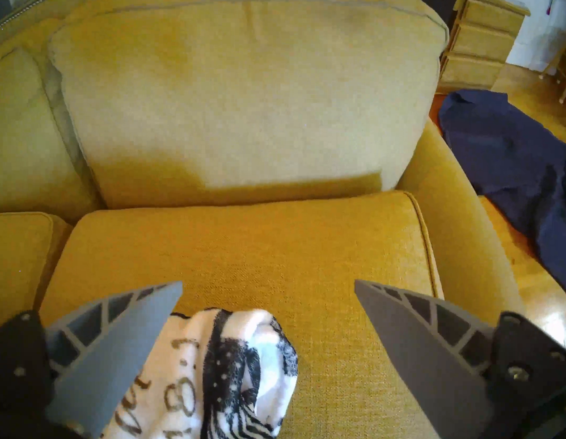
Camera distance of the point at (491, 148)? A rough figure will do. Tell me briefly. Around 135 cm.
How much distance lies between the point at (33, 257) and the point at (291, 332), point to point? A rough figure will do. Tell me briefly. About 43 cm apart.
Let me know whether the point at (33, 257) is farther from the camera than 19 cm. yep
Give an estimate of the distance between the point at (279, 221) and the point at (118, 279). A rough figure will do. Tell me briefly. 24 cm or so.
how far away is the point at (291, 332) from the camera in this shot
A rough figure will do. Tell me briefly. It's 28 cm away.
